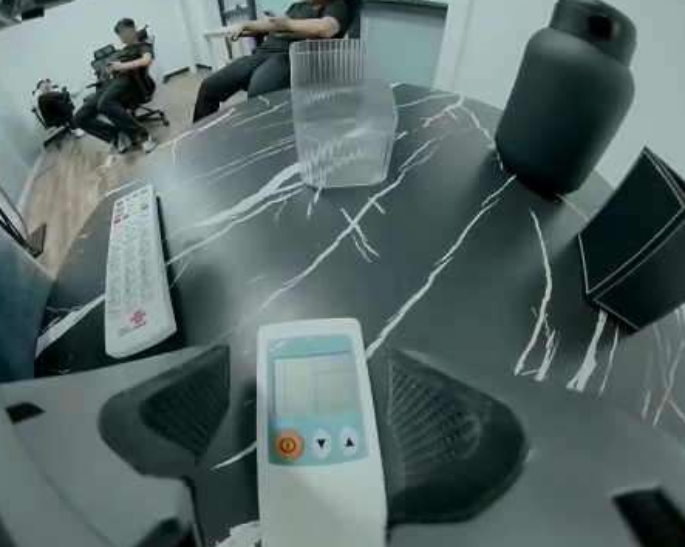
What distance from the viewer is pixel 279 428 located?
10.6 cm

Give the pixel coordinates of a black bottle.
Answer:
[565,93]

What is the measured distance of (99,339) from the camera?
0.124 metres

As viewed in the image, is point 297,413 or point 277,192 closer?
point 297,413

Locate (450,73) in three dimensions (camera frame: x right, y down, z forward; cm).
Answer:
(68.0, -112.2, 103.4)

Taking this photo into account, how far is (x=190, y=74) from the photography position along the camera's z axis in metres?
2.759

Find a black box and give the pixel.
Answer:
(654,244)

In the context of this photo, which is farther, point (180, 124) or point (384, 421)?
point (180, 124)

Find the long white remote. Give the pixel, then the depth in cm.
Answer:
(138, 269), 13.4 cm

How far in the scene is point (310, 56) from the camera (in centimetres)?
18.4

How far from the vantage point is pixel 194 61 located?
8.824ft

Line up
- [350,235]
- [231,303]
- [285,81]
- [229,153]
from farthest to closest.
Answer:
[285,81]
[229,153]
[350,235]
[231,303]

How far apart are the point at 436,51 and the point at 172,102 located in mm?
3097

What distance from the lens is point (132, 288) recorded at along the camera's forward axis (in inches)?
4.95

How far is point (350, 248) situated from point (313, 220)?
42 mm

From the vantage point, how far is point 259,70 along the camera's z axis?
915 mm

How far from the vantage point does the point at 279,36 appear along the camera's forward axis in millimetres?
874

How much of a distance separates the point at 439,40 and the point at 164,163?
189.5 centimetres

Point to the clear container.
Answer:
[340,130]

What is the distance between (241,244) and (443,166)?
23.3cm

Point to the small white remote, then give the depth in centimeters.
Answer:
(320, 455), 10.1 centimeters

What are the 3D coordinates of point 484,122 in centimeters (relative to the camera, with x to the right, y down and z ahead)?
(25.3, -24.4, 32.7)
